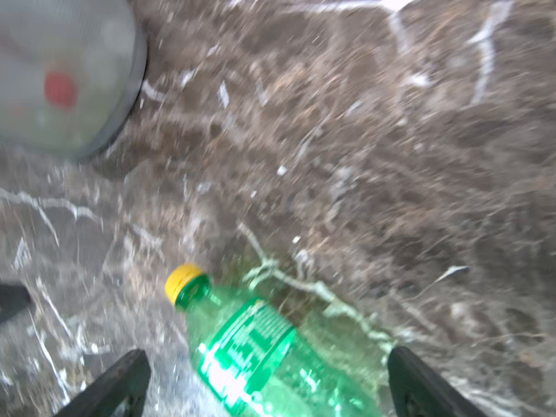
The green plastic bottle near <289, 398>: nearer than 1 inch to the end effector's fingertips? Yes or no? No
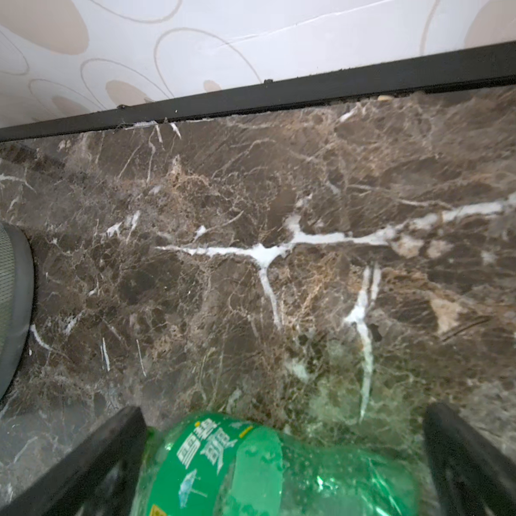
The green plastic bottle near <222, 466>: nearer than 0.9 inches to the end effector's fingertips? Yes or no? No
